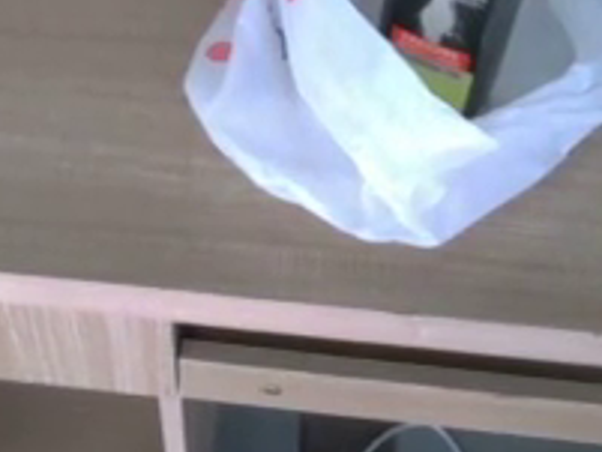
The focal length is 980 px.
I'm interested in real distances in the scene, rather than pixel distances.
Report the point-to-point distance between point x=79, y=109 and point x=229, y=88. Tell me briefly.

Approximately 94 mm.

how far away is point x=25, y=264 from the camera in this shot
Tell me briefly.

Estimated at 456 mm.

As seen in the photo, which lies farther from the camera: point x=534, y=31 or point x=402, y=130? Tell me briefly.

Point x=534, y=31, by depth.

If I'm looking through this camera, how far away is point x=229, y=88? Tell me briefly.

Maybe 472 mm.

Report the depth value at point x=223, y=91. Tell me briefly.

It's roughly 473 mm from the lens.

